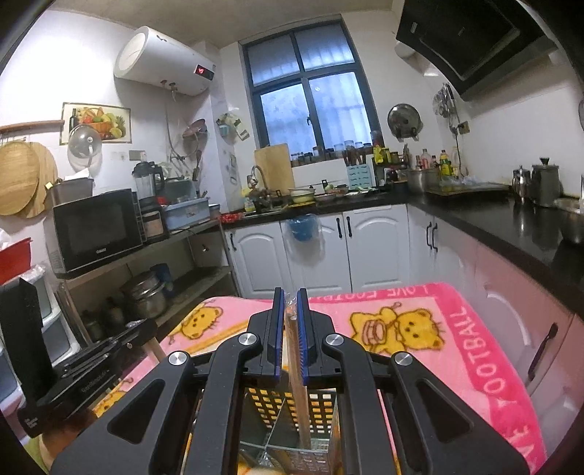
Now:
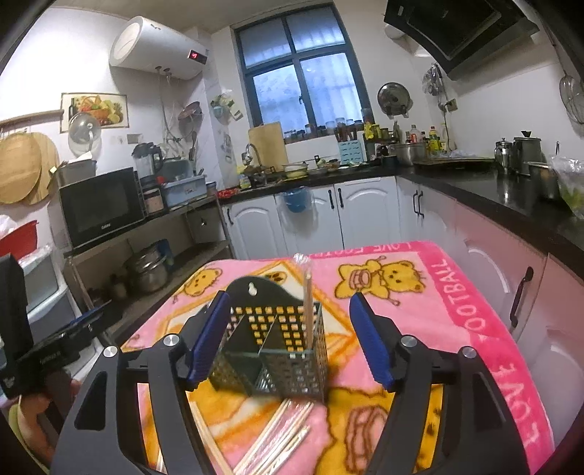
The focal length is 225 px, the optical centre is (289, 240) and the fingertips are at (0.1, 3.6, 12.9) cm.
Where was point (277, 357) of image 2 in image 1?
[286, 451]
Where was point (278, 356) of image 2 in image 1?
[286, 450]
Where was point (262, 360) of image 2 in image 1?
[267, 450]
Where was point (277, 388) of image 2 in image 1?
[283, 466]
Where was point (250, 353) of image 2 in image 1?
[254, 444]
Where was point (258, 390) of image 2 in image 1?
[262, 464]
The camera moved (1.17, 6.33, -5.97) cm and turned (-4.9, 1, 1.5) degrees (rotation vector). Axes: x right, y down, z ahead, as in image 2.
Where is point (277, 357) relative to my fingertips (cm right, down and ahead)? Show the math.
Same point in image 1: (286, 451)
Lens distortion: too large to triangulate
Depth ≈ 21.6 cm
Right of the camera ≈ -1.3 cm
Down from the camera ≈ 12.5 cm
From the fingertips = (right, down, depth) − fingertips = (-1.3, 12.5, 21.6) − (0.1, 3.6, 12.9) = (-1.4, 8.9, 8.7) cm
Between the fingers? no
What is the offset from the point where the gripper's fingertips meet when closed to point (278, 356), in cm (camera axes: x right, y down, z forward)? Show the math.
Same point in image 1: (286, 450)
Lens distortion: too large to triangulate
Depth ≈ 21.5 cm
Right of the camera ≈ -1.2 cm
Down from the camera ≈ 12.3 cm
From the fingertips = (right, down, depth) − fingertips = (-1.2, 12.3, 21.5) − (0.1, 3.6, 12.9) = (-1.3, 8.7, 8.6) cm
Between the fingers? no
